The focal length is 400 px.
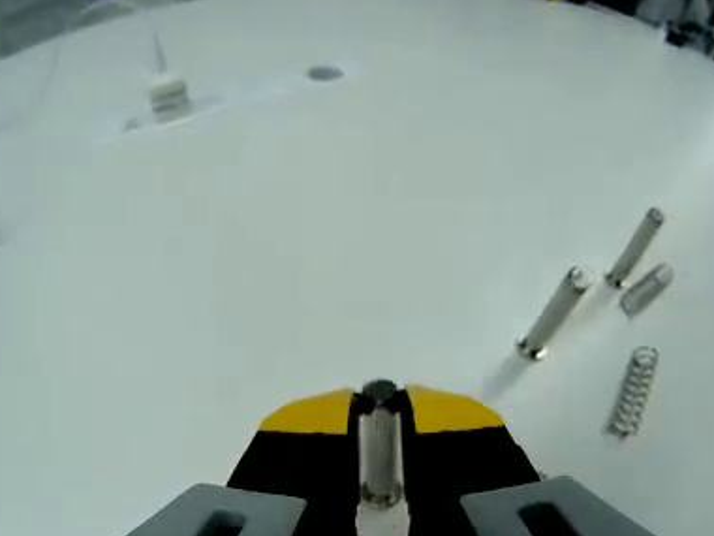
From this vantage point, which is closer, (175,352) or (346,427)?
(346,427)

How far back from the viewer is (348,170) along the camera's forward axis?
11.11 inches

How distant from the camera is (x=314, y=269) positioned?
0.727 feet

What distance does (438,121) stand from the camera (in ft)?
1.108

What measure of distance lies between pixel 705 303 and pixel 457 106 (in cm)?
29.1

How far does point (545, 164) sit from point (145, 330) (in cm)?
31.7

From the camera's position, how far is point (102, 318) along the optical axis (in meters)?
0.188

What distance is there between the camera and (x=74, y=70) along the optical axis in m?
0.424

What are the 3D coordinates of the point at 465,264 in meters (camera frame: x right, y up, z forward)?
(0.063, 0.001, 0.229)

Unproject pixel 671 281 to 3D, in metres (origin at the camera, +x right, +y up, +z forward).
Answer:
(0.217, -0.019, 0.215)

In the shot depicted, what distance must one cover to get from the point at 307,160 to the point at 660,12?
7.731 ft

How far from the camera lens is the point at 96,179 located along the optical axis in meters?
0.263

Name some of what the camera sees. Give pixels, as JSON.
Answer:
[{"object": "held pin", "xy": [376, 469]}]

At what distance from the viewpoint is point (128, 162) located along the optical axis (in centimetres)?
27.8

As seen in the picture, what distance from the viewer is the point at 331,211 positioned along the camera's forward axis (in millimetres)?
253

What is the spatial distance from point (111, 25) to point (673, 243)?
952 mm

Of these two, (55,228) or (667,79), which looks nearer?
(55,228)

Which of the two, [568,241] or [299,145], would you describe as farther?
[299,145]
